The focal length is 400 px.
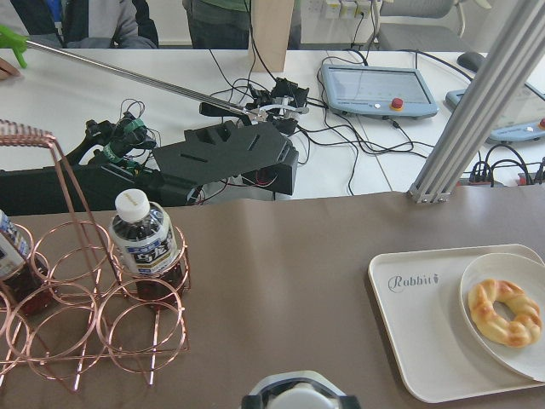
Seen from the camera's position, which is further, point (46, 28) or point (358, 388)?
point (46, 28)

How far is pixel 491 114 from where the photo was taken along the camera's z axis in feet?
1.906

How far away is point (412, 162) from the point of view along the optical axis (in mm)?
955

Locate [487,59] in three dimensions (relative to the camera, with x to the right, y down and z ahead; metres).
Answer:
(0.283, -0.195, 0.521)

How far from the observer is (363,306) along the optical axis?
58.0 centimetres

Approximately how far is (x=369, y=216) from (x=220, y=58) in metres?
0.708

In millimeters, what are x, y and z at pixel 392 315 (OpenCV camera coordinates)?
(174, 158, 574)

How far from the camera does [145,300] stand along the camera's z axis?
0.503 meters

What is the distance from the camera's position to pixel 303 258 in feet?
2.036

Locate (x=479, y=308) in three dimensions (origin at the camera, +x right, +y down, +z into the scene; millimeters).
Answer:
(297, 145, 568)

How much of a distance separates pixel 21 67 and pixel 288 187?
2.561 feet

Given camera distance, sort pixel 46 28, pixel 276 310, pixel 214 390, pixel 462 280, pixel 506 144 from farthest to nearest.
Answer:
pixel 46 28, pixel 506 144, pixel 462 280, pixel 276 310, pixel 214 390

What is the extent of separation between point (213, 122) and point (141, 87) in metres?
0.224

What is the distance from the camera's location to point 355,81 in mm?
1103

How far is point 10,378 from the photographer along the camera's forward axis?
46.7 cm

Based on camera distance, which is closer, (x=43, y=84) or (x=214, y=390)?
(x=214, y=390)

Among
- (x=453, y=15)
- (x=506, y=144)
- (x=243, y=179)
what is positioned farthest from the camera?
(x=453, y=15)

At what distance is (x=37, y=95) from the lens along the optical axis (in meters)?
0.952

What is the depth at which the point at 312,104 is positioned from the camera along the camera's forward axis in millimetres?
1058

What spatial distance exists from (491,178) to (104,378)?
0.836 meters

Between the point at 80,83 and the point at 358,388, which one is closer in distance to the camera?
the point at 358,388

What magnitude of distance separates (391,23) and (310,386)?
2290 mm

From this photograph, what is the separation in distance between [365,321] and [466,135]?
1.057 feet
